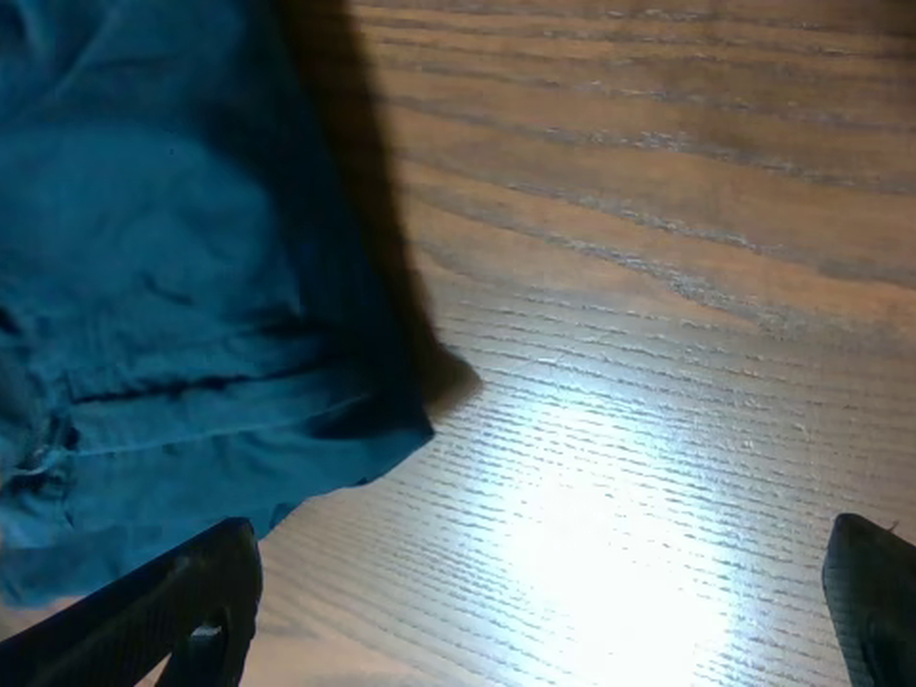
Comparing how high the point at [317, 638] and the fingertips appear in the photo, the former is lower.
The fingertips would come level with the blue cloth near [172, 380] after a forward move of 4 inches.
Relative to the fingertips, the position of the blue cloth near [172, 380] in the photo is higher.
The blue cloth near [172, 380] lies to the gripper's left.
